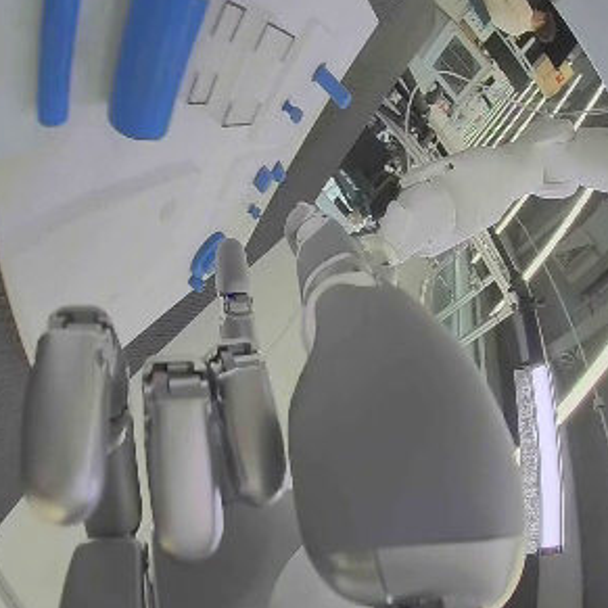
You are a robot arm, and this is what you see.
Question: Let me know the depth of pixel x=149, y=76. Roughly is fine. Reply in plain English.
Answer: The z-distance from the camera to pixel x=149, y=76 is 10 cm.

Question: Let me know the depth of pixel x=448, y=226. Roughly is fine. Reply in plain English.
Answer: The z-distance from the camera to pixel x=448, y=226 is 37 cm.

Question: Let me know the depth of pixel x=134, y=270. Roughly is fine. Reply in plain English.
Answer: The z-distance from the camera to pixel x=134, y=270 is 23 cm.

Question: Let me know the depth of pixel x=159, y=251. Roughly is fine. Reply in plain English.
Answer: The z-distance from the camera to pixel x=159, y=251 is 26 cm.

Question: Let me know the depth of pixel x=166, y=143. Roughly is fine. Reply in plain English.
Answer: The z-distance from the camera to pixel x=166, y=143 is 17 cm.

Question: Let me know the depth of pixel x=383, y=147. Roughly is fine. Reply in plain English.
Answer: The z-distance from the camera to pixel x=383, y=147 is 167 cm.

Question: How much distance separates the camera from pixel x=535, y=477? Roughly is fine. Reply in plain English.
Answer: Measured from the camera, pixel x=535, y=477 is 44 cm away.

